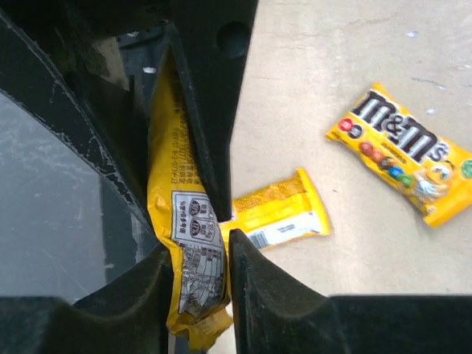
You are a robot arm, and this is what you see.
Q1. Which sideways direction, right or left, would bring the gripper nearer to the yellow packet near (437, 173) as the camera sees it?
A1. right

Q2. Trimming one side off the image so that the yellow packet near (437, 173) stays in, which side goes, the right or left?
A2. left

